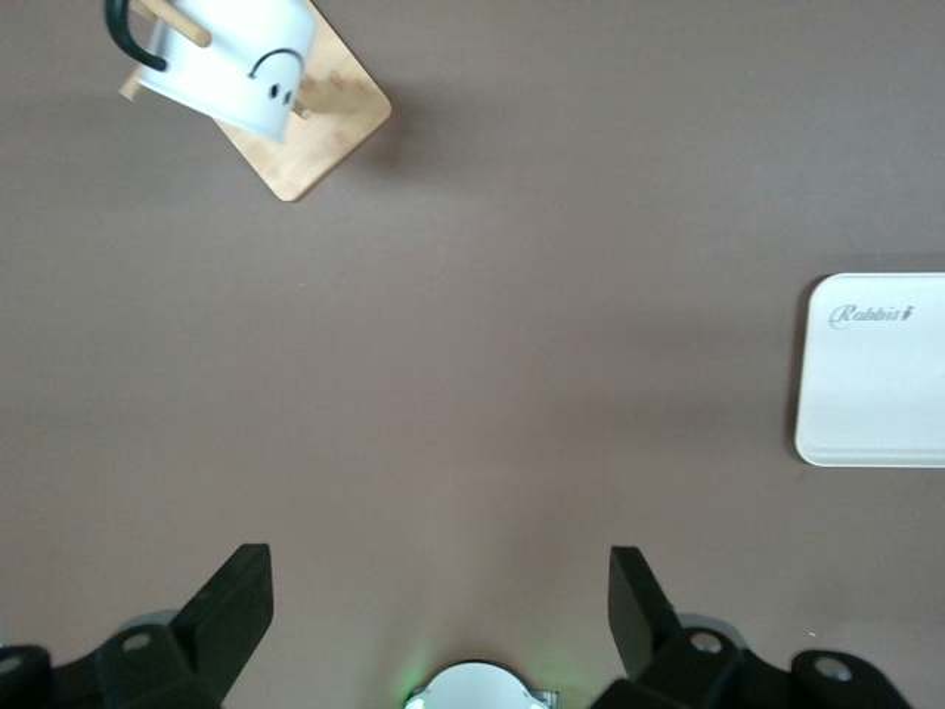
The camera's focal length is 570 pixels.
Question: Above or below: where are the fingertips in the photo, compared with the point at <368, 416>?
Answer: below

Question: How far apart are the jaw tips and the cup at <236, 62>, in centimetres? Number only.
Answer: 32.8

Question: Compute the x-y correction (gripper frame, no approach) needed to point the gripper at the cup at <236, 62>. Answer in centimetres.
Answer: 13.5 left, 22.5 up

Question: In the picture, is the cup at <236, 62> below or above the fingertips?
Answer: above

